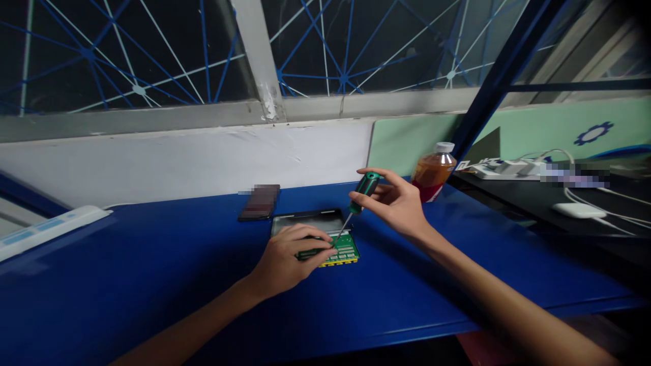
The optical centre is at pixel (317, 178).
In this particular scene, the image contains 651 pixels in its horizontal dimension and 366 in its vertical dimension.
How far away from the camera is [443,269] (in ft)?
0.624

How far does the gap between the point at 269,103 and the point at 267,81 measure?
56 millimetres

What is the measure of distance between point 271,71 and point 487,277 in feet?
1.832

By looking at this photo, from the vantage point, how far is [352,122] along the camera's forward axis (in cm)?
39.0

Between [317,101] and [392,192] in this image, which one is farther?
[317,101]

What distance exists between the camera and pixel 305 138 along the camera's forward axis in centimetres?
39.2

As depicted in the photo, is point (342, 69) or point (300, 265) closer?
point (300, 265)

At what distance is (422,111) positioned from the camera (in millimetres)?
487

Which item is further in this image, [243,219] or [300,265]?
[243,219]

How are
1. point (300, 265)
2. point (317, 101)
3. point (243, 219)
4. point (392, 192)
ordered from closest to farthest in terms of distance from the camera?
point (300, 265) < point (392, 192) < point (243, 219) < point (317, 101)

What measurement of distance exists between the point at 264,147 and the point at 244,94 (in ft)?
0.555

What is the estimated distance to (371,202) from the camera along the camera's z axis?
7.70 inches

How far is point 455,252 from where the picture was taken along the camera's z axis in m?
0.186

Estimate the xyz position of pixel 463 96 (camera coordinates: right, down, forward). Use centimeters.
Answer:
(44.4, -33.1, 47.5)

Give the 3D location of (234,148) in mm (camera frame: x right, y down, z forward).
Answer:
(-201, -101, 382)

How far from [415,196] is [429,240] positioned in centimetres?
7.0

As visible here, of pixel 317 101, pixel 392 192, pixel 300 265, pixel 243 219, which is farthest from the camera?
pixel 317 101

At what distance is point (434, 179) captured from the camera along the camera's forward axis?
1.085ft

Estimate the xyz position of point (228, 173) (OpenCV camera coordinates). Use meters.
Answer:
(-0.240, -0.020, 0.425)

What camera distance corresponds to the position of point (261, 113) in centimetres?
40.1

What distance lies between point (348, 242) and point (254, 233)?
19.2cm

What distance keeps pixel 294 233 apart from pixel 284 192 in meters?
0.265

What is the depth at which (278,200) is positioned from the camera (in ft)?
1.438
